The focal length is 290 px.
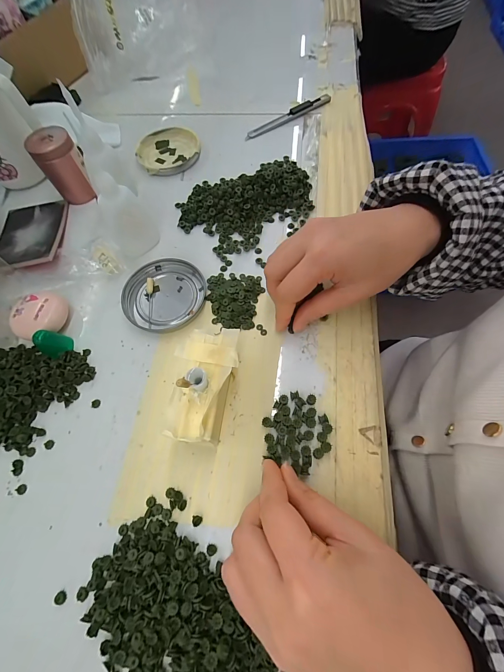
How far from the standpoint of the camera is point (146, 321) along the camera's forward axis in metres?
0.276

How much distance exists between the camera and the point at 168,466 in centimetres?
22.4

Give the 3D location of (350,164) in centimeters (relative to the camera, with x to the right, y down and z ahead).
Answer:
(11.9, -20.7, 35.3)

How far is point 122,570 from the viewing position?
7.61 inches

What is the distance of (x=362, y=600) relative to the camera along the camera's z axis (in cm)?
12.6

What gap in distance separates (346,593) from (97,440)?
201 mm

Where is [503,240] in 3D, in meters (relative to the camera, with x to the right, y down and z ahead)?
(0.211, -0.081, 0.246)

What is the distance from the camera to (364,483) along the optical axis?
21.2 cm

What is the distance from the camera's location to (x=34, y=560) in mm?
204

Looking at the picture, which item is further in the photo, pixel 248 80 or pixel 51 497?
pixel 248 80

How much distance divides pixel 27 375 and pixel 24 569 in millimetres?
140

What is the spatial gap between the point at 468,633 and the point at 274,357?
0.621 feet

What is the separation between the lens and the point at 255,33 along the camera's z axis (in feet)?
2.780

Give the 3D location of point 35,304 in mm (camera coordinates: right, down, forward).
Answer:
(-196, -29, 265)

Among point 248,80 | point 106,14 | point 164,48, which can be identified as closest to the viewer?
point 106,14

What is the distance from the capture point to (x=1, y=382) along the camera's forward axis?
245 millimetres

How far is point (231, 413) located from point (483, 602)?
0.572ft

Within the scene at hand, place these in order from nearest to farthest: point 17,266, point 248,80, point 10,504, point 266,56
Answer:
point 10,504, point 17,266, point 266,56, point 248,80

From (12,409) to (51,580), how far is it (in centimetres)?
12.9

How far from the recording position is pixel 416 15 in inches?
32.45

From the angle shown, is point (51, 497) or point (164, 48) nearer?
point (51, 497)
